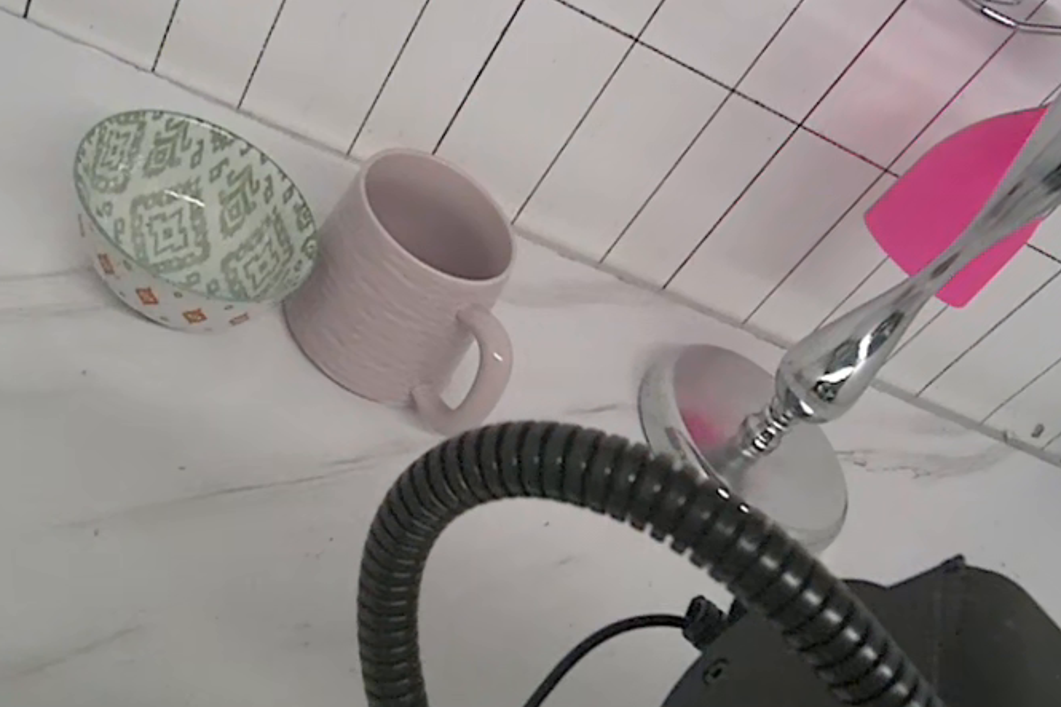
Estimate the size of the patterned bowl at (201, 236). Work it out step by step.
Physical size: about 10.8 cm
Edge pixels: (111, 116), (257, 310)
Size in the image = sqrt((257 - 111)^2 + (310 - 116)^2) = 243 px
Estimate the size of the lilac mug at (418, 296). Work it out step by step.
Physical size: about 11.7 cm
Edge pixels: (367, 398), (476, 184)
Size in the image = sqrt((476 - 367)^2 + (398 - 184)^2) = 240 px
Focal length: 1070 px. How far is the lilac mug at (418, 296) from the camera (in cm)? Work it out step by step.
Distance = focal length * physical size / size in the image = 1070 * 11.7 / 240 = 52.2 cm
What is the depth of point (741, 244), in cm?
76.0
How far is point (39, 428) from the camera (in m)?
0.444
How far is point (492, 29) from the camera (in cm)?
64.6
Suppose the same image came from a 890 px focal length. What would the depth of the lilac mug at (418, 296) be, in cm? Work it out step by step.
Distance = focal length * physical size / size in the image = 890 * 11.7 / 240 = 43.4 cm
